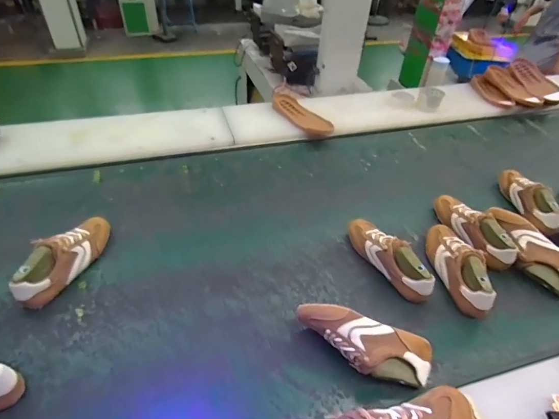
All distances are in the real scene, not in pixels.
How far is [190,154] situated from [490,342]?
3.120ft

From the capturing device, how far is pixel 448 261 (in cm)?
80.8

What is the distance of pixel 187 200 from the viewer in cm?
96.8

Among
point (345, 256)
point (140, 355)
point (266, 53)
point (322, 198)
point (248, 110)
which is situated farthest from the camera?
point (266, 53)

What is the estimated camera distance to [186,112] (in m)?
1.226

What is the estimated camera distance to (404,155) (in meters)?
1.218

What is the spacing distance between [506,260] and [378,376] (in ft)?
1.473

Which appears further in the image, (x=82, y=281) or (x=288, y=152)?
(x=288, y=152)

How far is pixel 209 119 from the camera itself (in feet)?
3.945

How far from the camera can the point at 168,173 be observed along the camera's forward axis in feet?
3.493

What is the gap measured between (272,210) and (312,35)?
88.8 centimetres

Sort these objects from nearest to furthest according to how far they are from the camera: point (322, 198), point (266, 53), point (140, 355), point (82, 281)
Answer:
1. point (140, 355)
2. point (82, 281)
3. point (322, 198)
4. point (266, 53)

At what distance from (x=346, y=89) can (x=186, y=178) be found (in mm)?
827

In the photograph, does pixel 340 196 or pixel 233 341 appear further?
pixel 340 196

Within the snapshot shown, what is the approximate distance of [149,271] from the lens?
2.576ft

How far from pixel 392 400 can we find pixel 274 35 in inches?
56.69

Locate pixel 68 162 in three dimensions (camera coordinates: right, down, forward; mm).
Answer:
(-649, -144, 1081)

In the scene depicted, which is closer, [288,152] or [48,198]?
[48,198]

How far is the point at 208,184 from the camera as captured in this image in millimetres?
1044

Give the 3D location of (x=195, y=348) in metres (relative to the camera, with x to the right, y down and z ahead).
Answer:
(-0.158, 0.260, 0.662)

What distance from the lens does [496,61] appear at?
67.78 inches

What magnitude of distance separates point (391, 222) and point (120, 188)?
760 mm

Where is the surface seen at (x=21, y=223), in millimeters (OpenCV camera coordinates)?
(-647, 35, 877)
